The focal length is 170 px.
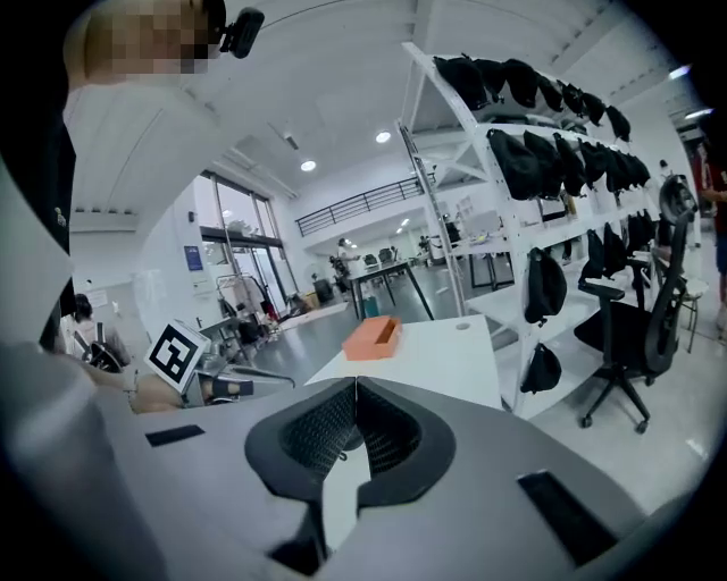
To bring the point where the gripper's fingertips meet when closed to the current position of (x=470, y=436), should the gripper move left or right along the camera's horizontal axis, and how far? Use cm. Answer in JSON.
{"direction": "right", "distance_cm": 4.8}

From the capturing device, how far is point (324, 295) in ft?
17.706

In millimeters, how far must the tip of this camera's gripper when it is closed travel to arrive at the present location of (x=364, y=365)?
539

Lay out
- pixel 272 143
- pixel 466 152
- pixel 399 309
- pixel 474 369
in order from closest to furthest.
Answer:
pixel 474 369 → pixel 466 152 → pixel 399 309 → pixel 272 143

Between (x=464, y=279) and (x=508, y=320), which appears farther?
(x=464, y=279)

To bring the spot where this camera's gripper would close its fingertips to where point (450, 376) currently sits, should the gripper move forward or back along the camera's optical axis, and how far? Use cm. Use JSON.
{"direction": "forward", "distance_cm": 29.4}

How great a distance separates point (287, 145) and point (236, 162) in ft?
4.827

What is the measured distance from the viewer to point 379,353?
1.972 ft

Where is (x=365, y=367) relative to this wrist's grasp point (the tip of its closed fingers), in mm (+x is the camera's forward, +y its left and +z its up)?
(479, -26, -222)

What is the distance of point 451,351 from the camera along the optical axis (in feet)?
1.646

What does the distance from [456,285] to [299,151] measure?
5520 mm

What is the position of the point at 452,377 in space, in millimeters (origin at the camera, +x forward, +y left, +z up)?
(395, -245, -230)

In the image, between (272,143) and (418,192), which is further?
(418,192)

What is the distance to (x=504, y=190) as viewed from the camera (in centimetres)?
41.0

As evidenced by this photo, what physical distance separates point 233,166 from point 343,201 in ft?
11.370

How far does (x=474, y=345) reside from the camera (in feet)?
1.576

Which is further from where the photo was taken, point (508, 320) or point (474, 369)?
point (508, 320)

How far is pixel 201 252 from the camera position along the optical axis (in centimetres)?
244.3

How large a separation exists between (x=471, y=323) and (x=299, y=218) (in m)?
6.129

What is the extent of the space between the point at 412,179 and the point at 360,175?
1.771 m

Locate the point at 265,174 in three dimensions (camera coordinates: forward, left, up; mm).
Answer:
(4274, 2896, 3570)

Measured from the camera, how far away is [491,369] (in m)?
0.358

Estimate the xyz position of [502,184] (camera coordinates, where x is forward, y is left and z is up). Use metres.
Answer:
(0.408, -0.461, 0.344)

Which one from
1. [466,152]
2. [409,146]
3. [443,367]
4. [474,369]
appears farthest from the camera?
[409,146]

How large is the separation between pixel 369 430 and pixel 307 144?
228.28 inches

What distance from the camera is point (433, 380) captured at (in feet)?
1.350

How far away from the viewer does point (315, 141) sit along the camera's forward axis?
379.7 centimetres
